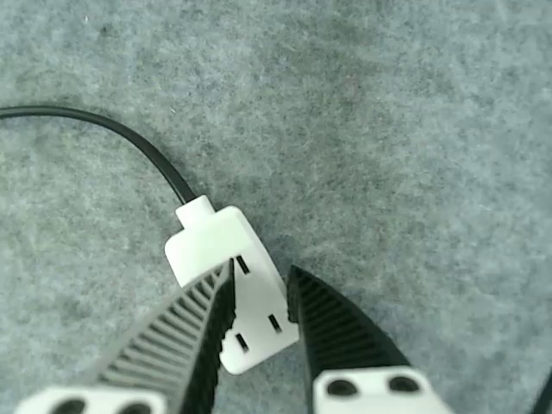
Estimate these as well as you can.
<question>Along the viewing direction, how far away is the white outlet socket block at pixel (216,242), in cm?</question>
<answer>Depth: 12.9 cm.</answer>
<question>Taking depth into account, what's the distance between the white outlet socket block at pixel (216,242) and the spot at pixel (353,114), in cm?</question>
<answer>Best guess: 7.0 cm.</answer>
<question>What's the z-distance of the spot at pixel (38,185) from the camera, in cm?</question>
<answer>Maybe 13.1 cm.</answer>
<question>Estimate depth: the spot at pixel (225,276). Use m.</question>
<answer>I'd estimate 0.115 m.</answer>
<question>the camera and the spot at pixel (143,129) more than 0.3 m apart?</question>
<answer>Nope.</answer>
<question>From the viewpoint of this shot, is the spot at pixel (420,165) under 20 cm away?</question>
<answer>Yep.</answer>
